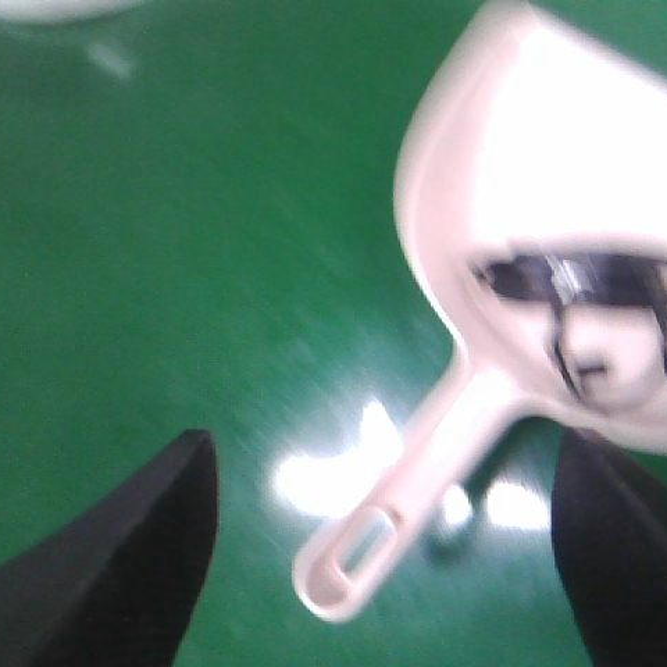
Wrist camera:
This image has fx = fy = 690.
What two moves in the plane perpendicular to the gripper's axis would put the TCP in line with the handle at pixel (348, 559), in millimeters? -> Go 15 mm to the left and 137 mm down.
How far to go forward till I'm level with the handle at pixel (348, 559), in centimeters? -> Estimated 13.2 cm.
